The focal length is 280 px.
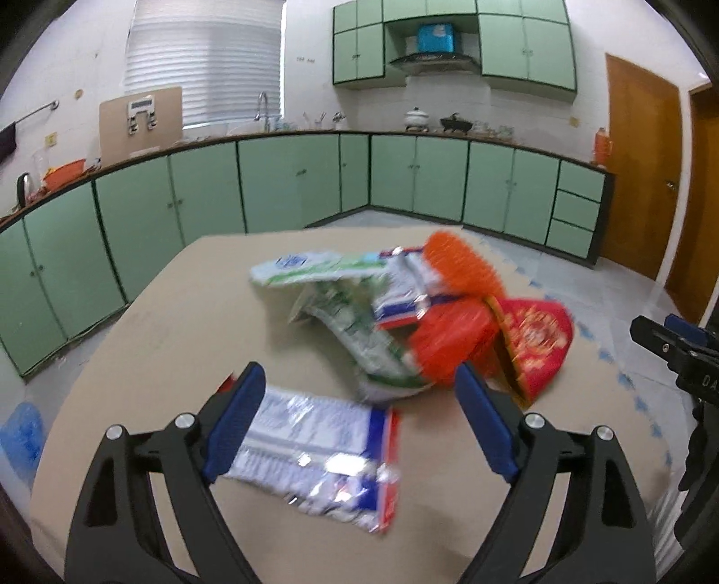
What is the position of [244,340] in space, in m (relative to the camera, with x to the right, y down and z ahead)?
(-0.115, 0.044, 0.250)

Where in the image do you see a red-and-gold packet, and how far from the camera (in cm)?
[535, 341], 19.2 cm

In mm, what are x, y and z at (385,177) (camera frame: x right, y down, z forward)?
(209, -1075, 2366)

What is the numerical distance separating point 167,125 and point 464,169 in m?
2.10

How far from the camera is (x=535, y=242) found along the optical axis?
1.80 m

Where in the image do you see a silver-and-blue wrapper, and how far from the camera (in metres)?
(315,453), 0.145 metres

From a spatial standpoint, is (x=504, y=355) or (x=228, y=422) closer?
(x=228, y=422)

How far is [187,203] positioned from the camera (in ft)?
3.98

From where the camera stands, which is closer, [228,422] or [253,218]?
[228,422]

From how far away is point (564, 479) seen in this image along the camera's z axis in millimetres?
117

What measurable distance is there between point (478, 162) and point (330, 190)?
46.97 inches

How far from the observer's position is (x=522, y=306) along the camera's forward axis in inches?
8.35

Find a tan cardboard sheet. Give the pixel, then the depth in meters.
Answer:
[148,341], 0.238 meters

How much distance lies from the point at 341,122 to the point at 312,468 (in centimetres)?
308.9

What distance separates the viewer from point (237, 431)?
7.6 cm

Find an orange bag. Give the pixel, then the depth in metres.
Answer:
[462,264], 0.207 metres

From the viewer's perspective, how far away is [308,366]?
0.22 meters

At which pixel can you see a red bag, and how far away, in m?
(448,341), 0.164 m

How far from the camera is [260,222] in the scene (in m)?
1.67

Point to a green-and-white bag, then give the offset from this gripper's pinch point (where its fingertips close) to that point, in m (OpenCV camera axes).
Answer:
(354, 323), offset (-0.006, -0.011, 0.091)

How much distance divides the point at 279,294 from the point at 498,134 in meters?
2.22

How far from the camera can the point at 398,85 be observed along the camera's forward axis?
226.0 centimetres
